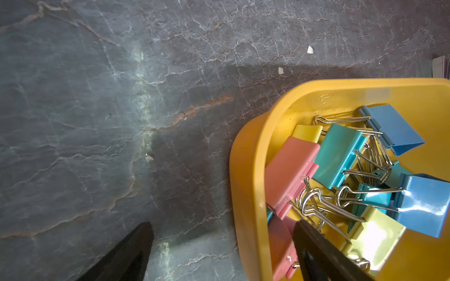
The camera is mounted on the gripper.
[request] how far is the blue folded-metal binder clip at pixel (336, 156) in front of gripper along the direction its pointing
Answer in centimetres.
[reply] 5.4 centimetres
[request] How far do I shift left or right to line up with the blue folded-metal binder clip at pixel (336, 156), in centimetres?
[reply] right by 9.9 centimetres
